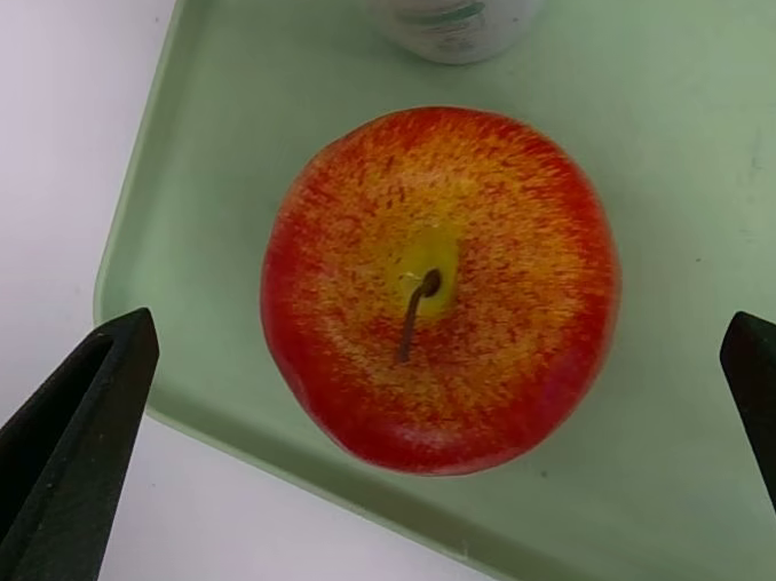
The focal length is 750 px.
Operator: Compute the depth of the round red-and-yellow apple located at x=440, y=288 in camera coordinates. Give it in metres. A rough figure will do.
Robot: 0.15 metres or so.
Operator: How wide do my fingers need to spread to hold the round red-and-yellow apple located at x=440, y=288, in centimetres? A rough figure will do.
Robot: roughly 7 centimetres
